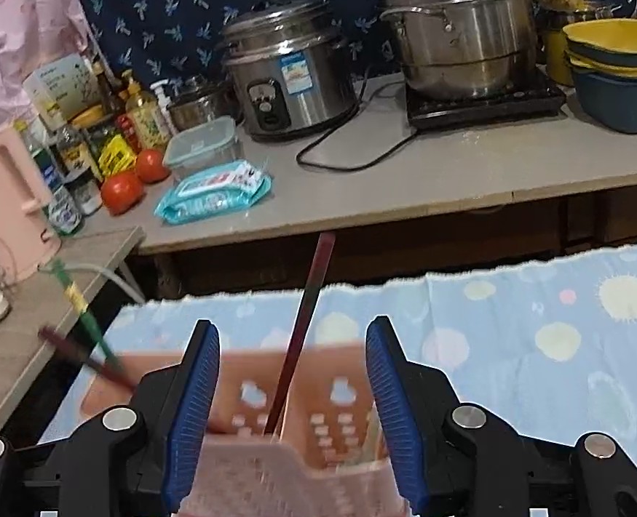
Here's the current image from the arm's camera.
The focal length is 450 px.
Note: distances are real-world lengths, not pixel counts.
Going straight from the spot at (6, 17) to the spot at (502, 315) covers 119 centimetres.
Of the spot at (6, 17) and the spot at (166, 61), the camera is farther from the spot at (166, 61).
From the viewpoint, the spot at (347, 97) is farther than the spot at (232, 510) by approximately 61 centimetres.
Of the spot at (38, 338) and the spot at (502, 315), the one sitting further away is the spot at (38, 338).
